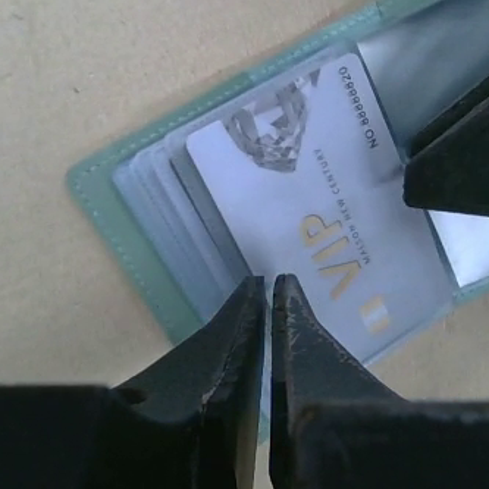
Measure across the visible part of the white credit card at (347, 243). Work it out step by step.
True span ≈ 8.6 cm
Opposite edges: (267, 93), (397, 337)
Span in pixels = √((397 − 267)² + (337 − 93)²) = 276 px
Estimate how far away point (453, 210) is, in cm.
15.2
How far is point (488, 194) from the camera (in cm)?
14.6
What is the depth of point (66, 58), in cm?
15.0
